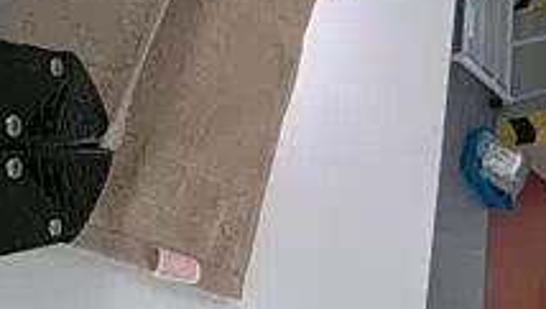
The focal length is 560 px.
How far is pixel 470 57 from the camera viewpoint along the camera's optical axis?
2.13 m

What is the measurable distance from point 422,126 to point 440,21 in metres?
0.13

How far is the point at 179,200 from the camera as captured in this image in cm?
34.7

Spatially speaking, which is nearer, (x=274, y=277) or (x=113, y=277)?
(x=113, y=277)

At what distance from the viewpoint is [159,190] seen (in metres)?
0.34

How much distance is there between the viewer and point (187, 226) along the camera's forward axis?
348 millimetres

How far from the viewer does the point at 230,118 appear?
1.259 ft

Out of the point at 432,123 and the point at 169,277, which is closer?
the point at 169,277

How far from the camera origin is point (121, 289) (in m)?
0.32

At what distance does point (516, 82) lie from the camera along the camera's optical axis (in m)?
2.31

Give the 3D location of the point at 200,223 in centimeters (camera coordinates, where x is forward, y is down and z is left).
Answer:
(35.5, 4.4, 4.6)

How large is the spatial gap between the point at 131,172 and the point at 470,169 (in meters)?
1.94

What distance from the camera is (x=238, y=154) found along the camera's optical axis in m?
0.38

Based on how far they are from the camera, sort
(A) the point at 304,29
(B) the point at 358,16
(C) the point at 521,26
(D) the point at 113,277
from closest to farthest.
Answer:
(D) the point at 113,277 → (A) the point at 304,29 → (B) the point at 358,16 → (C) the point at 521,26

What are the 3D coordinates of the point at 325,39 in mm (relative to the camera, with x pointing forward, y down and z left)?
(470, -98, -45)

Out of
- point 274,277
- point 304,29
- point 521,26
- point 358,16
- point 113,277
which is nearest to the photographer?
point 113,277

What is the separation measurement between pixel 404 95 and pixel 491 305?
1.84 meters

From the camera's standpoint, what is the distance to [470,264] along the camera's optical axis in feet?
6.72

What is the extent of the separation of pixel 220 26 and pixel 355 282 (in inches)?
8.99

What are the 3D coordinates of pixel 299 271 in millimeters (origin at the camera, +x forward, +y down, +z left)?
(413, 87, -20)

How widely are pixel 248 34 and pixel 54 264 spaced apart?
20.6 centimetres

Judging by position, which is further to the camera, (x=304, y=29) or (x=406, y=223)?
(x=406, y=223)

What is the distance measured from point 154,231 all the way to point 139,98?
81mm
